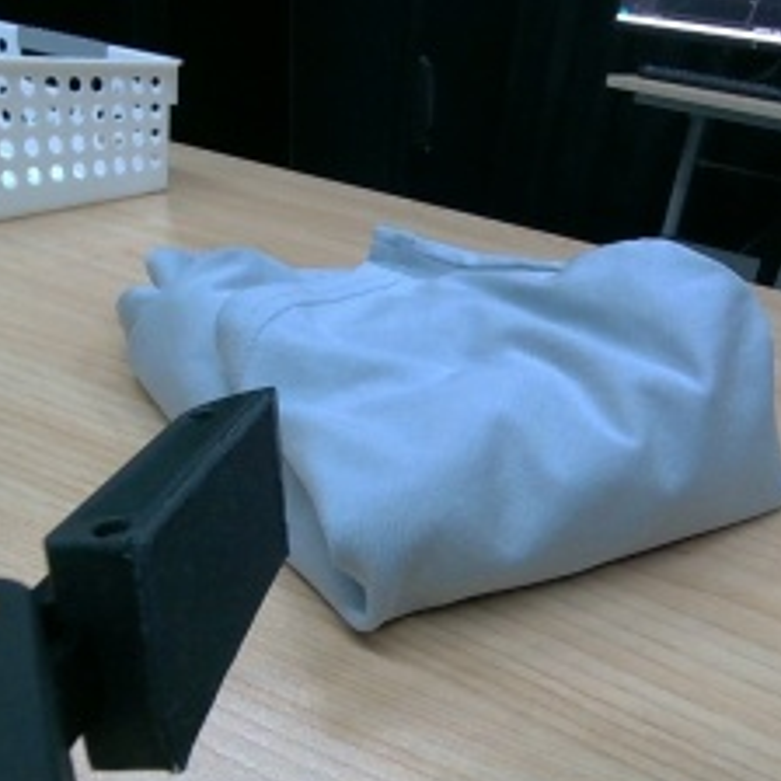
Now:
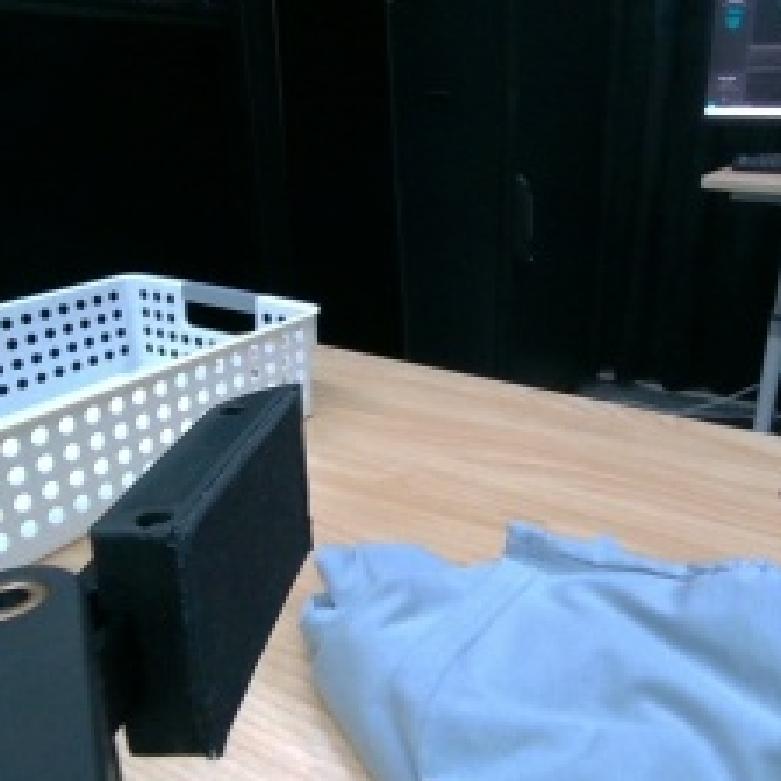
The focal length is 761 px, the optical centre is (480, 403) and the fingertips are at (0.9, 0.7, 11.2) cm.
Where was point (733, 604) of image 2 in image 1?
[617, 267]
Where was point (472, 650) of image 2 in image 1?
[319, 306]
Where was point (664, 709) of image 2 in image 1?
[531, 357]
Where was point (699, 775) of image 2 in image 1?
[565, 405]
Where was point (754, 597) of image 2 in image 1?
[640, 258]
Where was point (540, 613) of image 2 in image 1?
[402, 294]
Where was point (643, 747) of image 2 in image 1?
[505, 381]
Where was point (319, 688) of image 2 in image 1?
[136, 374]
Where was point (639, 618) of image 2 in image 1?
[511, 295]
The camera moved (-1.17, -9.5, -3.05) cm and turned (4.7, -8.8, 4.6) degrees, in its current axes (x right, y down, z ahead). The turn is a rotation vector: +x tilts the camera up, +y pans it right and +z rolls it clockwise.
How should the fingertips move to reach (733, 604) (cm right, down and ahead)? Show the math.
Match in image 1: (617, 267)
Lens distortion: small
Corrected for the turn = (617, 267) rotated by (-4.7, 8.8, -4.6) degrees = (730, 311)
Shift in y = 311 − 604 = -293 px
Pixels from centre = 311 − 403 = -92 px
Depth = (focal length × move down − pixels from centre × move ahead) ÷ shift = (761 × (-9.5) − (-92) × (-3.05)) ÷ (-293) = (-7229.5 − 280.6) ÷ (-293) = -7510.1 ÷ (-293) = 25.6 cm
Right of the camera = (x − centre x) × depth ÷ focal length = (733 − 480) × 25.6 ÷ 761 = 8.5 cm
Down from the camera = (y − centre y) × depth ÷ focal length = (604 − 403) × 25.6 ÷ 761 = 6.8 cm
Offset = (right, down, depth) − fingertips = (8.5, 6.8, 25.6) − (0.9, 0.7, 11.2) = (7.6, 6.1, 14.4) cm
Between the fingers? no
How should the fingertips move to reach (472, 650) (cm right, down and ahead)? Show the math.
Match in image 1: (319, 306)
Lens distortion: small
Corrected for the turn = (319, 306) rotated by (-4.7, 8.8, -4.6) degrees = (434, 379)
Shift in y = 379 − 650 = -271 px
Pixels from centre = 379 − 403 = -24 px
Depth = (focal length × move down − pixels from centre × move ahead) ÷ shift = (761 × (-9.5) − (-24) × (-3.05)) ÷ (-271) = (-7229.5 − 73.2) ÷ (-271) = -7302.7 ÷ (-271) = 26.9 cm
Right of the camera = (x − centre x) × depth ÷ focal length = (472 − 480) × 26.9 ÷ 761 = -0.3 cm
Down from the camera = (y − centre y) × depth ÷ focal length = (650 − 403) × 26.9 ÷ 761 = 8.7 cm
Offset = (right, down, depth) − fingertips = (-0.3, 8.7, 26.9) − (0.9, 0.7, 11.2) = (-1.2, 8.0, 15.7) cm
Between the fingers? no
